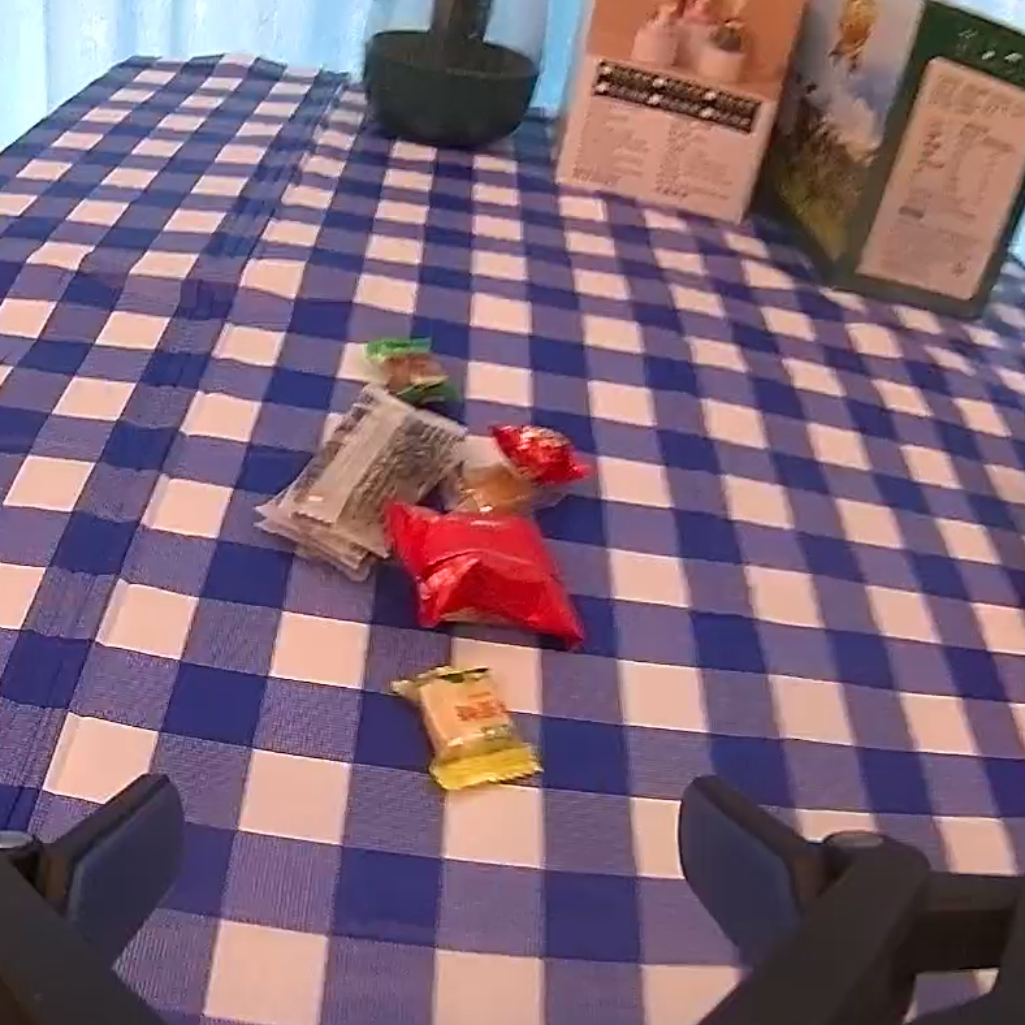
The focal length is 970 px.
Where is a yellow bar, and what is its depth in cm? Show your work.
Pixel: (470, 729)
Endpoints: (429, 743), (509, 712)
Size in the image = sqrt((509 - 429)^2 + (743 - 712)^2) = 86 px
True size: about 2.6 cm
Depth = focal length * true size / size in the image = 970 * 2.6 / 86 = 29.3 cm
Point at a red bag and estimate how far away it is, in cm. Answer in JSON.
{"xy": [487, 566], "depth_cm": 30.6}
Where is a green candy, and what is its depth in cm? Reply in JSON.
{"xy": [409, 371], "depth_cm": 40.7}
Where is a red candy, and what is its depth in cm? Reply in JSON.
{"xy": [539, 452], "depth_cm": 35.5}
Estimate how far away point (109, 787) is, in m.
0.259
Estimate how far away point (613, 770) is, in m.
0.291
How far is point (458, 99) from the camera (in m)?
0.613
